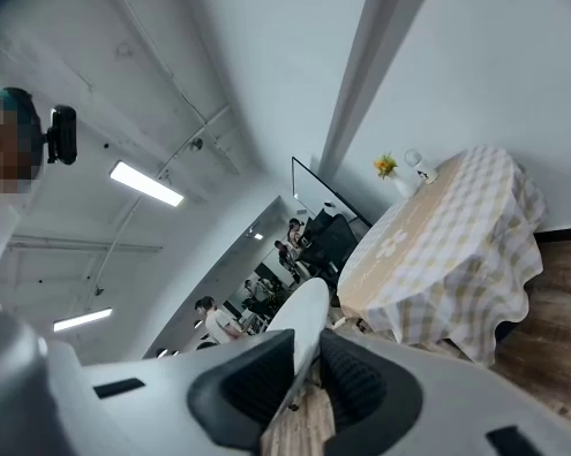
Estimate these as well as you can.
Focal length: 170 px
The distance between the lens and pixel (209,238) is 3.52 m.
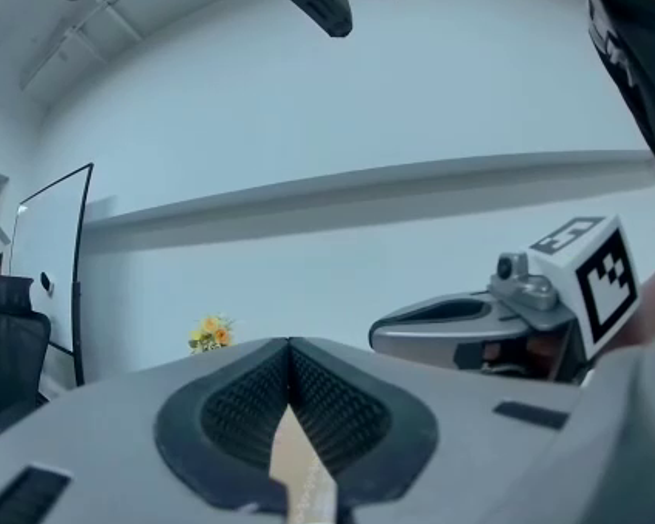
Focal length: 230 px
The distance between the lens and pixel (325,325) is 0.83 m.
